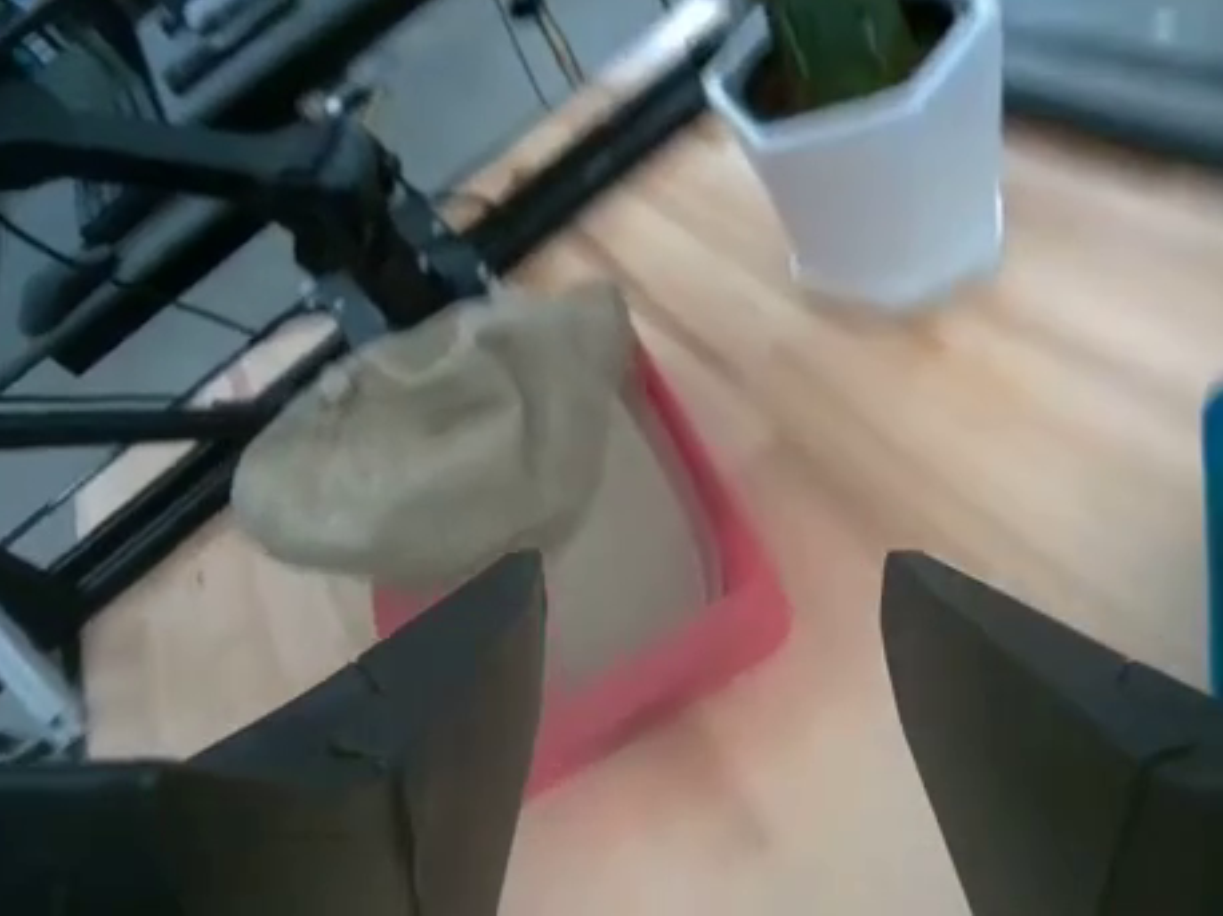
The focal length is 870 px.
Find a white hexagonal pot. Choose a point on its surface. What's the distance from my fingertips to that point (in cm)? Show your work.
Where the fingertips would meet: at (724, 589), depth ≈ 10.9 cm
White hexagonal pot: at (874, 166), depth ≈ 41.1 cm
Ahead = object depth − fingertip depth = 41.1 − 10.9 = 30.2 cm
Right of the fingertips ≈ 10.1 cm
Down from the fingertips ≈ -14.9 cm
Distance = √(ahead² + right² + down²) = √(30.2² + 10.1² + (-14.9)²) = 35.2 cm
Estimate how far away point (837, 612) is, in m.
0.40
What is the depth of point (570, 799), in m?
0.40
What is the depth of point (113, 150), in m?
0.58
